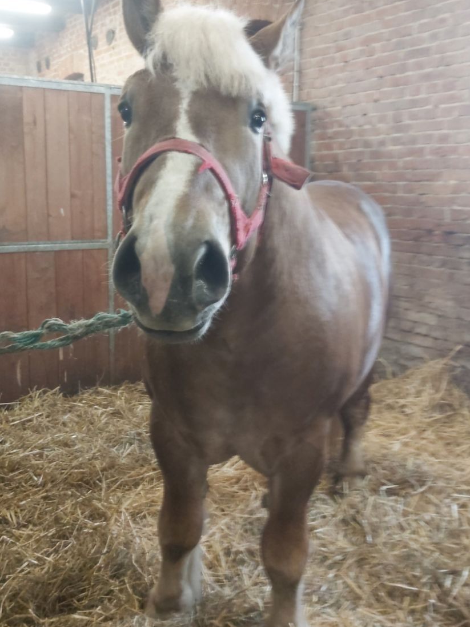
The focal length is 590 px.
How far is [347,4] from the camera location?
4.23m

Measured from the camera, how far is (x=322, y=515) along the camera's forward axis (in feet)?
7.84

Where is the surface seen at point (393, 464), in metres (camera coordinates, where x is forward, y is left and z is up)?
(2.78, -0.74, -0.70)

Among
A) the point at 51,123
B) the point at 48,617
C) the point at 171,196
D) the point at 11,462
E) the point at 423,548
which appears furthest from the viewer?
the point at 51,123

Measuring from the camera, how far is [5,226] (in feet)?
11.3

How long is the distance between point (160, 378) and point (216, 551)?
0.89m

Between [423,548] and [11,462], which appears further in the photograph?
[11,462]

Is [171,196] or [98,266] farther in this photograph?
[98,266]

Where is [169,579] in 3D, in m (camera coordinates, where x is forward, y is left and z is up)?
(1.78, 0.19, -0.78)

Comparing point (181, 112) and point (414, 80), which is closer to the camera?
point (181, 112)

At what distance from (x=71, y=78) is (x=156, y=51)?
9231mm

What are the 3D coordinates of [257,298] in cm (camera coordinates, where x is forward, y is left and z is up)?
(138, -5, 4)

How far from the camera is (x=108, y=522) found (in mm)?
2295

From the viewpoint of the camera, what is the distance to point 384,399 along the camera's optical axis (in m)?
3.68

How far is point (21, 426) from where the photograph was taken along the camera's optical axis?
3.27 metres

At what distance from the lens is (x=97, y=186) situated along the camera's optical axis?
3.73 m

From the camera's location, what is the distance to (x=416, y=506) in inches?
96.5

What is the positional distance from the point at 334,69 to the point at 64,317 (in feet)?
8.82

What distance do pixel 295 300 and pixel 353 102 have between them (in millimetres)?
3254

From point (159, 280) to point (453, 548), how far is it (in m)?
1.77

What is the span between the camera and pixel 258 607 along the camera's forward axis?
183 cm

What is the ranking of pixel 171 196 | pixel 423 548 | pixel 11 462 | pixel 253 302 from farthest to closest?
pixel 11 462
pixel 423 548
pixel 253 302
pixel 171 196

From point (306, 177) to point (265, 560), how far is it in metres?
1.03
